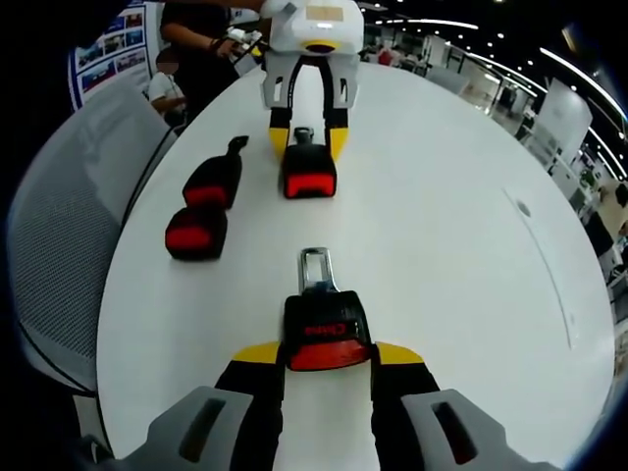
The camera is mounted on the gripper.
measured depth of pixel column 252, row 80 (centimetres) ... 54.0
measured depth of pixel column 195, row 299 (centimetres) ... 14.1
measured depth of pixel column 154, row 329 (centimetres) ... 12.1
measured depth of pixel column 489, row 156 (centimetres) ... 32.4
